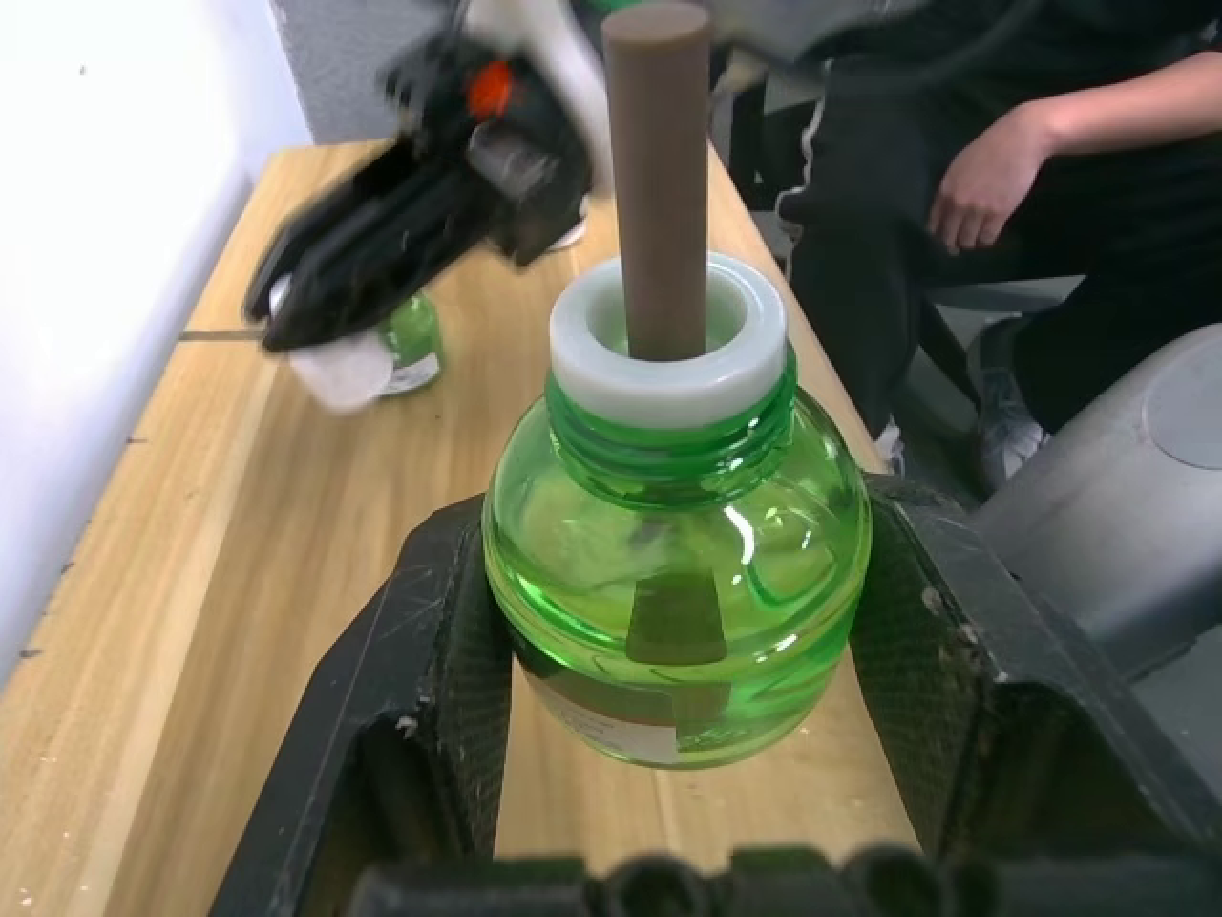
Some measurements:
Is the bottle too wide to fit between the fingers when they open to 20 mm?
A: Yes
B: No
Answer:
A
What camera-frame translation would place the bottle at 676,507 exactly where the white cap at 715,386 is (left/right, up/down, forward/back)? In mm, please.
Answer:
3 mm right, 10 mm up, 7 mm back.
